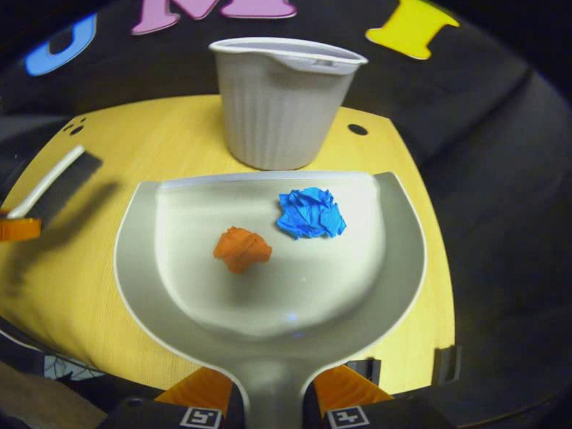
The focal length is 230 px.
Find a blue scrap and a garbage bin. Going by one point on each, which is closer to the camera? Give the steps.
Blue scrap: pixel (312, 213), depth ≈ 17.8 cm
Garbage bin: pixel (282, 106), depth ≈ 23.7 cm
Compare the depths: 17.8 < 23.7
Answer: blue scrap
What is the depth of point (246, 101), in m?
0.239
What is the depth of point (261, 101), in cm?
23.3
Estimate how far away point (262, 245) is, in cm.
17.7
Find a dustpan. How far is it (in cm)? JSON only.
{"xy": [271, 313], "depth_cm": 16.1}
